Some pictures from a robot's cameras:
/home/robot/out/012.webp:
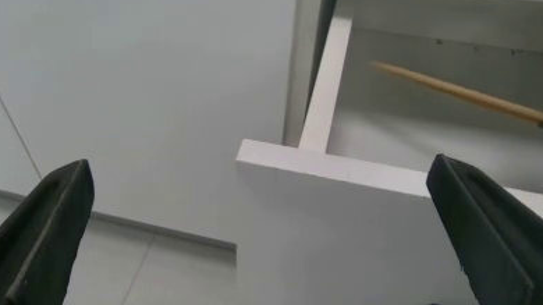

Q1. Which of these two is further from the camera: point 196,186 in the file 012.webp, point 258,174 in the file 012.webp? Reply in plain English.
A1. Looks like point 196,186 in the file 012.webp.

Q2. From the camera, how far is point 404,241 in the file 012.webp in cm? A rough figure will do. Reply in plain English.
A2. Close to 25 centimeters.

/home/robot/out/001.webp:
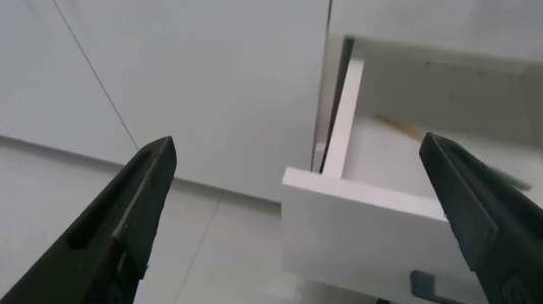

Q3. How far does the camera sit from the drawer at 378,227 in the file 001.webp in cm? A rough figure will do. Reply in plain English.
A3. I'd estimate 26 centimeters.

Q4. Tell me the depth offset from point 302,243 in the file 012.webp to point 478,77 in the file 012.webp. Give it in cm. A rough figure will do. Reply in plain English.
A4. It's 29 centimeters farther away.

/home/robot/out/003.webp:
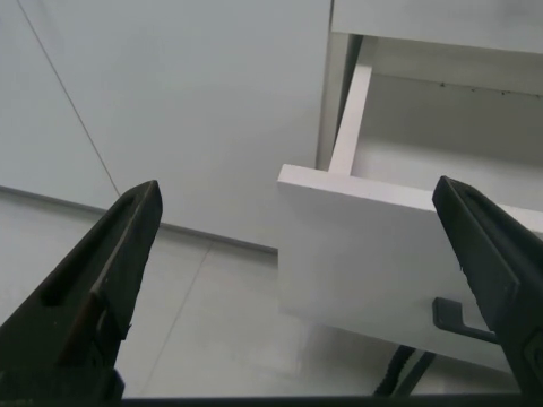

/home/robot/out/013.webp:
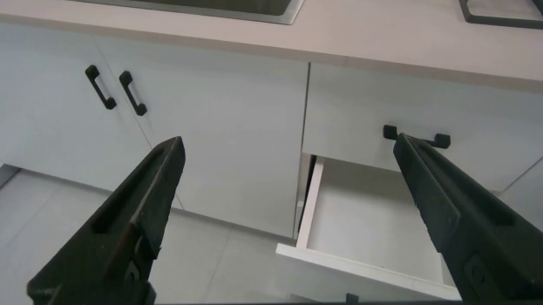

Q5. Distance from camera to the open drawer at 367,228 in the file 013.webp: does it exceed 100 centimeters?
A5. no

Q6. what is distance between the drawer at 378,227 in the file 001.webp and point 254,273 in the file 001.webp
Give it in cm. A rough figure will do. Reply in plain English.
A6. It comes to 42 centimeters.

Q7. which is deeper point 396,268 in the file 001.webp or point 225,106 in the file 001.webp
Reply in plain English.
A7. It's point 225,106 in the file 001.webp.

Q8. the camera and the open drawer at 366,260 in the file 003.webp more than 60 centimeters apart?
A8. no

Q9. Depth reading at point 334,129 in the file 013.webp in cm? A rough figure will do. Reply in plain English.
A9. Its depth is about 47 centimeters.

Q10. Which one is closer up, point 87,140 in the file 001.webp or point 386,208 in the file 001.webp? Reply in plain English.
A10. I'd say point 386,208 in the file 001.webp.

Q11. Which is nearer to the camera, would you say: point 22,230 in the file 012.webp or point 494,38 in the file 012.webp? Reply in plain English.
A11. It looks like point 22,230 in the file 012.webp is nearer.

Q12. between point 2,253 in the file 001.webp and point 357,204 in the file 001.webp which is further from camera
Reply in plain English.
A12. Point 2,253 in the file 001.webp, I'd say.

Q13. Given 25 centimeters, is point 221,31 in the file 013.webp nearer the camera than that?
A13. no

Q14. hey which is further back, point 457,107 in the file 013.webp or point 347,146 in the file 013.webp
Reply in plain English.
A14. Point 347,146 in the file 013.webp is more distant.

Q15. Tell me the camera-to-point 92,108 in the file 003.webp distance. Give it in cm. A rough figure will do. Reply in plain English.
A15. The depth is 50 centimeters.

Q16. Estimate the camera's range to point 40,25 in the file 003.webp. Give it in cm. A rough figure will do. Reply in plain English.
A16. Close to 42 centimeters.

